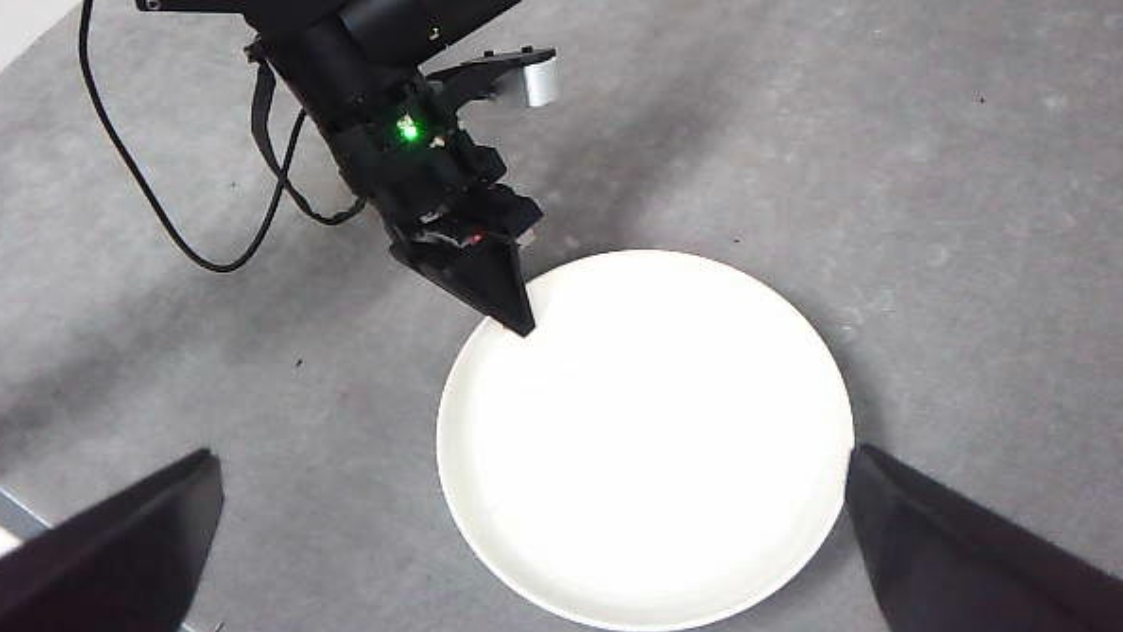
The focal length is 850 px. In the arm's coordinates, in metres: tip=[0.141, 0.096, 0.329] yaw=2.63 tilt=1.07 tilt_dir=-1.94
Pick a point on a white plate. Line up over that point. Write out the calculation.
White plate: at (645, 453)
Going straight down, the gripper lands: below the image
Offset right in the image ≈ -0.016 m
Offset up in the image ≈ 0.154 m
Image right, in the arm's axes = (cos(yaw), sin(yaw)) = (cos(2.63), sin(2.63)) = (-0.872, 0.490)
Image up, in the arm's axes = (-sin(yaw), cos(yaw)) = (-0.490, -0.872)
Move = offset right × image right + offset up × image up = -0.016 × (-0.872, 0.490) + 0.154 × (-0.490, -0.872) = (-0.062, -0.142) m
Goal = tip + move = (0.141, 0.096) + (-0.062, -0.142) = (0.079, -0.046) m
Length of the move = √((-0.062)² + (-0.142)²) = 0.155 m
Already lined up (within 0.02 m)? 0.155 ≥ 0.02, so no
